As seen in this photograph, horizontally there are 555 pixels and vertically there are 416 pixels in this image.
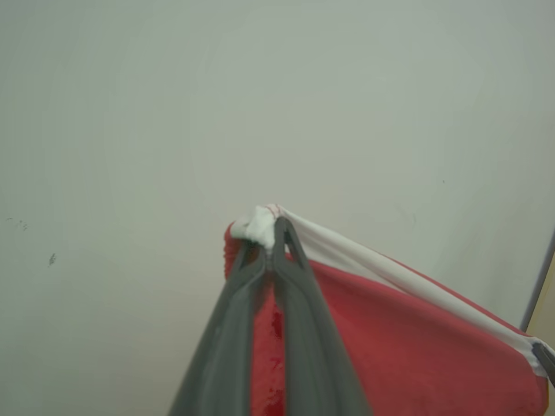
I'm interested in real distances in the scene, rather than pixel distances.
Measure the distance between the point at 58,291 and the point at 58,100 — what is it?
0.160m

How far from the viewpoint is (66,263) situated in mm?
229

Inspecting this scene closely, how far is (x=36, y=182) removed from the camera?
0.214 metres

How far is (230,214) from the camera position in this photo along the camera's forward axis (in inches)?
12.15

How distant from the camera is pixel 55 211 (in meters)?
0.223

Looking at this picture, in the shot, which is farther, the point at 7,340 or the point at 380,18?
the point at 380,18

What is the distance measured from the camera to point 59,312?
0.228 metres

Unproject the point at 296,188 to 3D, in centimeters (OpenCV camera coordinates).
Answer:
(2.5, -2.5, 36.7)

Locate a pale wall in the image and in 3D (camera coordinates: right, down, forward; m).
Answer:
[125, 116], at (-0.135, -0.082, 0.245)

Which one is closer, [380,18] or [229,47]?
[229,47]

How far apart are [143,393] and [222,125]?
0.959 feet

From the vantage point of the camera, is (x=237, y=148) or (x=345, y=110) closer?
(x=237, y=148)

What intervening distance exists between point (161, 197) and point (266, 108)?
0.494ft

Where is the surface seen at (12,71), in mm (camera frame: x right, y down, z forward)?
(-201, -105, 199)

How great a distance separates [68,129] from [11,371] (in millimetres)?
209

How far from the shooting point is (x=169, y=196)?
0.895ft

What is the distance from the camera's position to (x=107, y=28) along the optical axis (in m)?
0.231

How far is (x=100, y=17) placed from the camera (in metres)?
0.227
